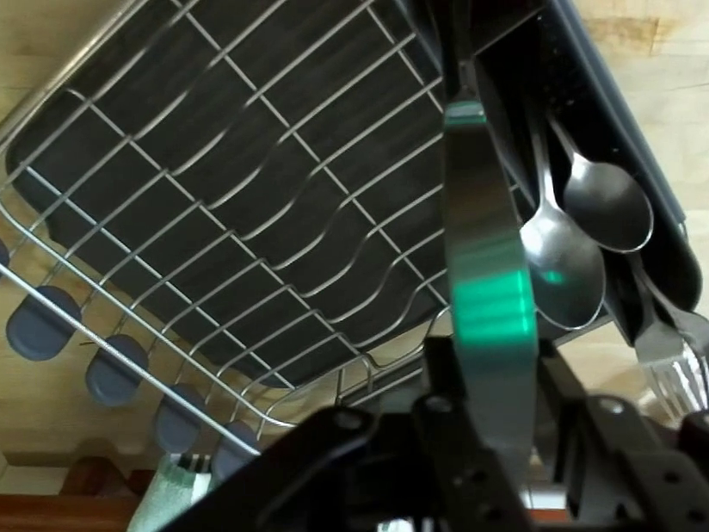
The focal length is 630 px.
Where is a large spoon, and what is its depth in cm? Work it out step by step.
Pixel: (604, 196)
Endpoints: (568, 212), (613, 164)
Size in the image = sqrt((613 - 568)^2 + (212 - 164)^2) = 66 px
True size: about 3.0 cm
Depth = focal length * true size / size in the image = 630 * 3.0 / 66 = 28.6 cm
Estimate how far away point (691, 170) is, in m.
0.470
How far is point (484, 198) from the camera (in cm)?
15.3
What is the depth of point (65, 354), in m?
0.618
